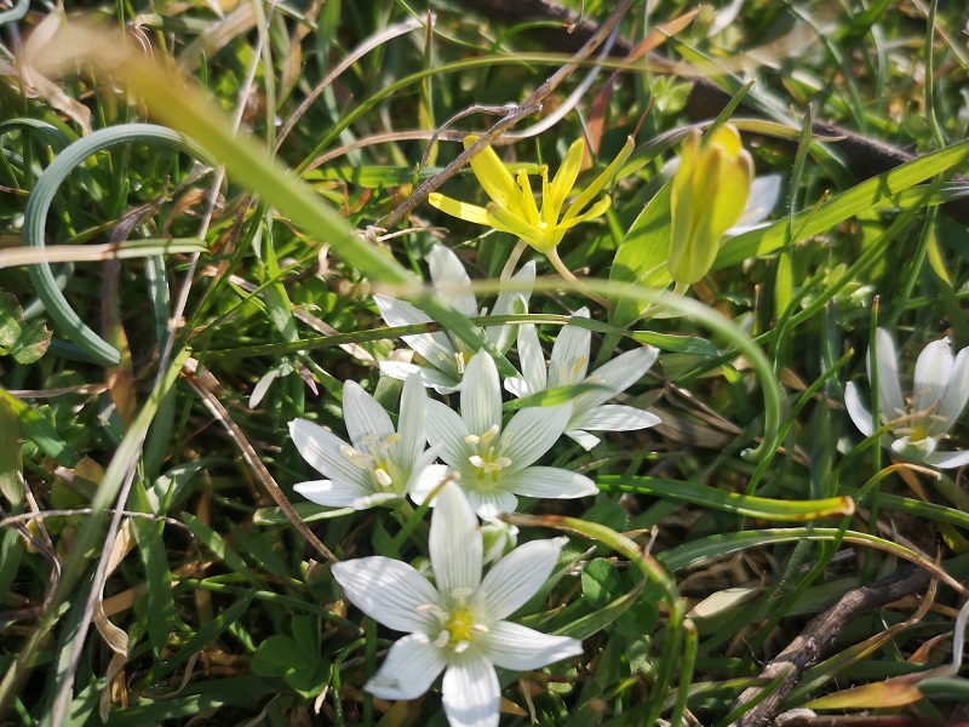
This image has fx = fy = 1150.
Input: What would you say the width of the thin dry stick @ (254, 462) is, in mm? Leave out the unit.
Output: 2
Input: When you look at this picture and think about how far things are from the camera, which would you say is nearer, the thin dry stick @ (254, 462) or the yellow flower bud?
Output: yellow flower bud
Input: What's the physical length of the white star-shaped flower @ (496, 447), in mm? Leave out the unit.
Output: 27
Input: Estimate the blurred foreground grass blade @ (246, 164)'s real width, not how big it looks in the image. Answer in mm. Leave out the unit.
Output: 4
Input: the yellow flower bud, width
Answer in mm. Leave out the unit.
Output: 9
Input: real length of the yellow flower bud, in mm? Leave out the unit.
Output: 21
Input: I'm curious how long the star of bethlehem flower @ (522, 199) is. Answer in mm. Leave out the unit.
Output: 26
